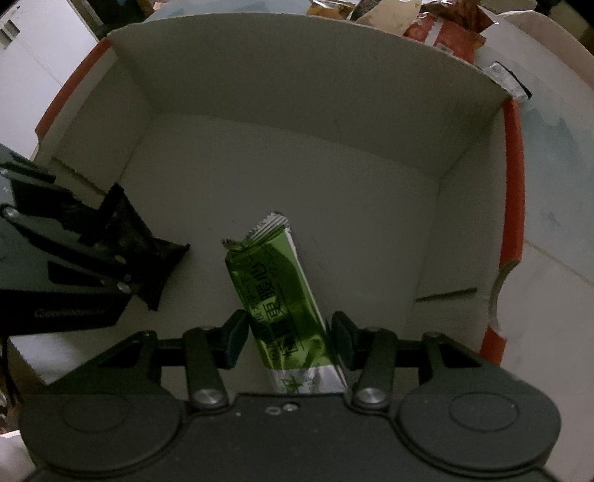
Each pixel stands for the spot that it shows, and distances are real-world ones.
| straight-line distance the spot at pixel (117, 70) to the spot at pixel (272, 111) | 0.136 m |
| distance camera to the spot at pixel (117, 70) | 0.150 m |
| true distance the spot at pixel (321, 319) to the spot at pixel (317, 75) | 0.141 m |
